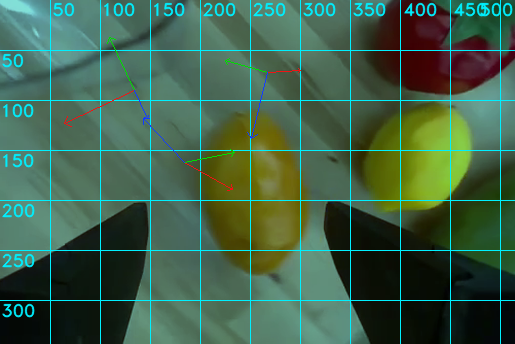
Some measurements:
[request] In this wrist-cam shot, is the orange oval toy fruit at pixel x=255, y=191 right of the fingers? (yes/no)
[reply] Yes
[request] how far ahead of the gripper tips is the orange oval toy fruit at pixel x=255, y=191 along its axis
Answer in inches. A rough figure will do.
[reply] 2
